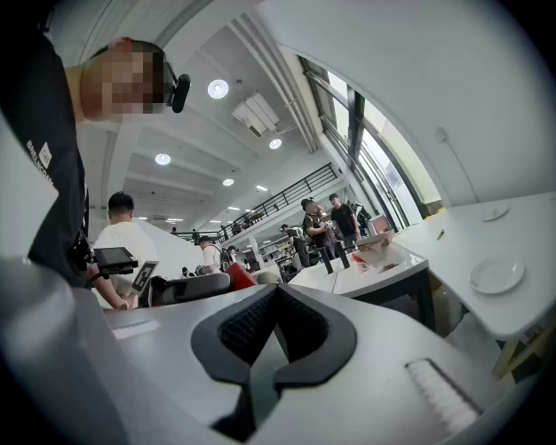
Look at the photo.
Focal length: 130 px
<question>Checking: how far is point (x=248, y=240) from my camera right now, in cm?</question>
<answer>607.3cm or so.</answer>
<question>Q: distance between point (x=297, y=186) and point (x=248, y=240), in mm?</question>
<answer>It's about 3231mm.</answer>
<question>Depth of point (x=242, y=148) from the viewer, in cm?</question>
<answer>458.4cm from the camera.</answer>
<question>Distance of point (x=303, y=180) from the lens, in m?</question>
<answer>5.139m from the camera.</answer>
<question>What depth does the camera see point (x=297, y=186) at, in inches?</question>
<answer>Close to 207.0in.</answer>
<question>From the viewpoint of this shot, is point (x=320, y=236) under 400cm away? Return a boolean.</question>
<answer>True</answer>
